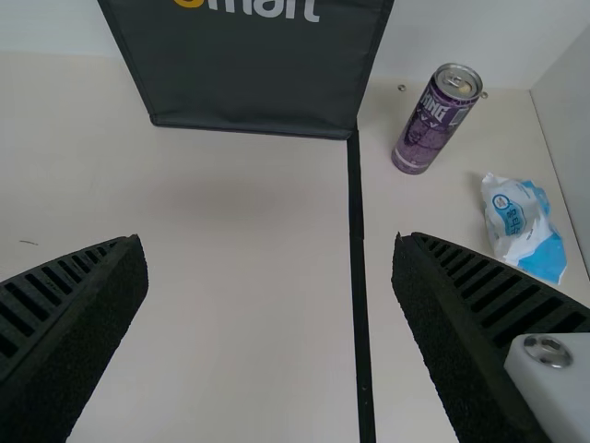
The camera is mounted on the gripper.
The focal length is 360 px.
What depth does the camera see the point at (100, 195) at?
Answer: 475 mm
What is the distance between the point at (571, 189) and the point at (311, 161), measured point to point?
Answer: 376 mm
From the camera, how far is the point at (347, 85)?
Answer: 451 mm
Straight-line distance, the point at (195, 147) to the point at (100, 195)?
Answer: 142 mm
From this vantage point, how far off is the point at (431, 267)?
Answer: 92 mm
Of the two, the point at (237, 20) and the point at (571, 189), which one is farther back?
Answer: the point at (571, 189)
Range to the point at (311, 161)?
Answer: 521 mm
